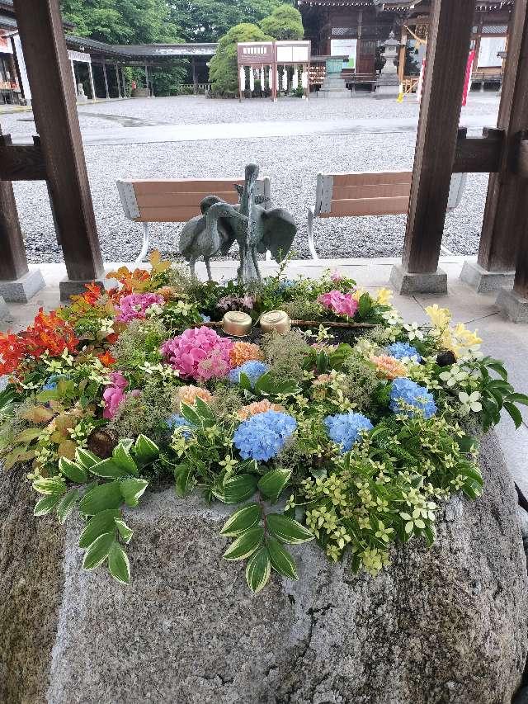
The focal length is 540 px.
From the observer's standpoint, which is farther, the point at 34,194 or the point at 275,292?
the point at 34,194

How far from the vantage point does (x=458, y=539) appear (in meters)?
1.42

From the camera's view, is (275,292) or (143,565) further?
(275,292)

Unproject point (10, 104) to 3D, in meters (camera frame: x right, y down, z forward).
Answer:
(-11.09, -10.82, 23.44)

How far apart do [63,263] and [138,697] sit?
4.37 metres

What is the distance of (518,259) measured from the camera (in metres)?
3.56

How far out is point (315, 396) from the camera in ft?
5.61

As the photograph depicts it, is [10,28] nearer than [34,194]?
No

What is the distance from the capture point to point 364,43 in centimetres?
2492

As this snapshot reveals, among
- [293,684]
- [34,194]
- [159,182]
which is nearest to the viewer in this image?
[293,684]

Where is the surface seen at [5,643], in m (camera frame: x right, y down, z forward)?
(-0.74, 0.84, 1.54)

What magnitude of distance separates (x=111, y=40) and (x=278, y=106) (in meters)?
15.4

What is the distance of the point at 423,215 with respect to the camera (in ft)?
12.7

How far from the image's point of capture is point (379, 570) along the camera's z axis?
4.39 feet

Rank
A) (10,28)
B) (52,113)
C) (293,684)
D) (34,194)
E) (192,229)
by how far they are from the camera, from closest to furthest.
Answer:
(293,684) → (192,229) → (52,113) → (34,194) → (10,28)

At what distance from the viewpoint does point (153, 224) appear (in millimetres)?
6719

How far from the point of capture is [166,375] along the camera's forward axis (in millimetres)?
1800

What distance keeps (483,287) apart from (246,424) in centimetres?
314

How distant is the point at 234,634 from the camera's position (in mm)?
1322

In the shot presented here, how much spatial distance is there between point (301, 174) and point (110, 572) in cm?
828

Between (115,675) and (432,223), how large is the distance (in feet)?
11.5

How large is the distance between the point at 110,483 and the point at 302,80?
1049 inches

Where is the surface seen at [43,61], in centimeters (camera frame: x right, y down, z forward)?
(-139, -182, 337)
